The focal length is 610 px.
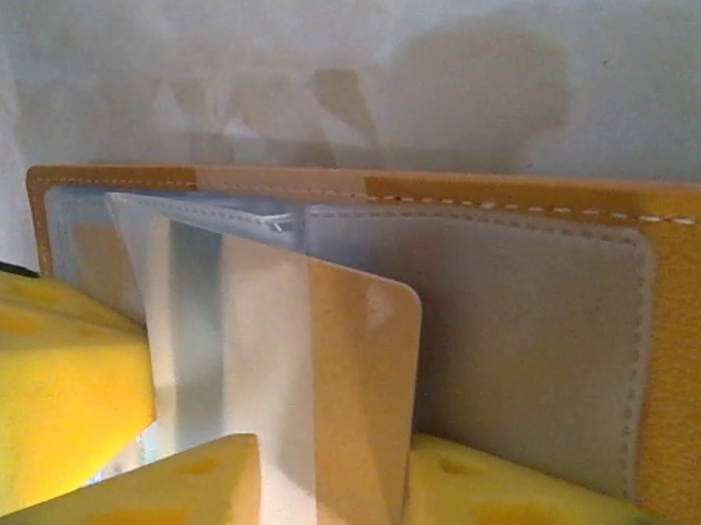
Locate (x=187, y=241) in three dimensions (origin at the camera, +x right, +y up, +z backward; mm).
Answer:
(-27, 4, -101)

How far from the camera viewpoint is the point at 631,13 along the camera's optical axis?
2.56 inches

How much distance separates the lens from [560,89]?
72 millimetres

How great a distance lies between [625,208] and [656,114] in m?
0.01

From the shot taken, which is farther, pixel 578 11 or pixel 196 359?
pixel 196 359

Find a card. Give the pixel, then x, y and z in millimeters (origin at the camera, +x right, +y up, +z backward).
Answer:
(356, 339), at (1, -10, -82)

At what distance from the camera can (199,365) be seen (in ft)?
0.35

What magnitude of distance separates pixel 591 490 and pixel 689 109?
4.5 centimetres

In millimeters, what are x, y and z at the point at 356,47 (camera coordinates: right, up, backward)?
(1, 31, -88)

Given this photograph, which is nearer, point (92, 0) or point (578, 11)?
point (578, 11)

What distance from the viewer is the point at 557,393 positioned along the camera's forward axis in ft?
0.24

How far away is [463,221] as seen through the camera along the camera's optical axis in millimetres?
76

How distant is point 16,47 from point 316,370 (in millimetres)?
127

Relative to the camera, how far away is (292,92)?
0.318ft

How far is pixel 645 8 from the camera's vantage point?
64 mm

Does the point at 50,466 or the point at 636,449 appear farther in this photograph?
the point at 50,466

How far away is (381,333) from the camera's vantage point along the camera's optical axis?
0.261 ft
